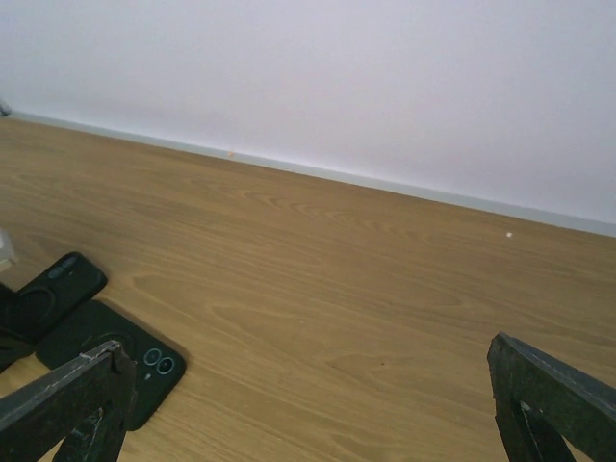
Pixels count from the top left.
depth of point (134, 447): 31.5 centimeters
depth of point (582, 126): 37.9 centimeters
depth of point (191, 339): 37.7 centimeters
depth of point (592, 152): 39.3 centimeters
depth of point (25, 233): 50.4 centimeters
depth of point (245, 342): 36.9 centimeters
